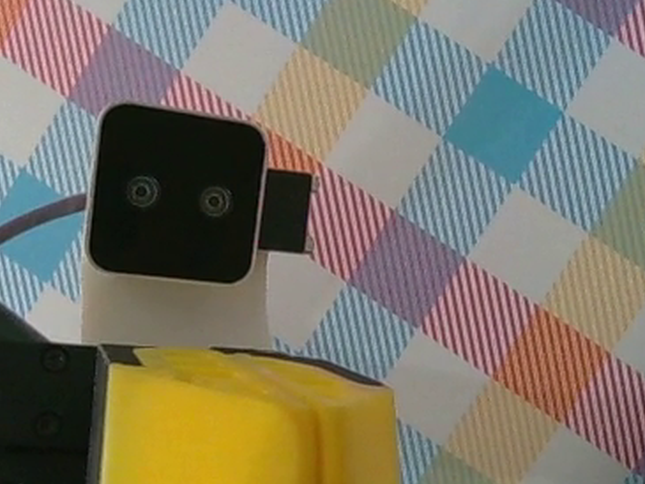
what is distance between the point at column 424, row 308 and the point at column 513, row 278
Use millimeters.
That's roughly 94mm.
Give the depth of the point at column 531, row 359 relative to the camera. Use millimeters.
It's about 705mm away.
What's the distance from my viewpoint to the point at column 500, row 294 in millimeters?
The depth is 709mm.
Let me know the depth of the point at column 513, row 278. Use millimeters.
Roughly 710mm from the viewpoint.
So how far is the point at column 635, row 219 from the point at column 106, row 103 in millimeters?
553mm or so.
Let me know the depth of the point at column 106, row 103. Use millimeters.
Around 729mm.
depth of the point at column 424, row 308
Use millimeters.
It's roughly 710mm from the lens.
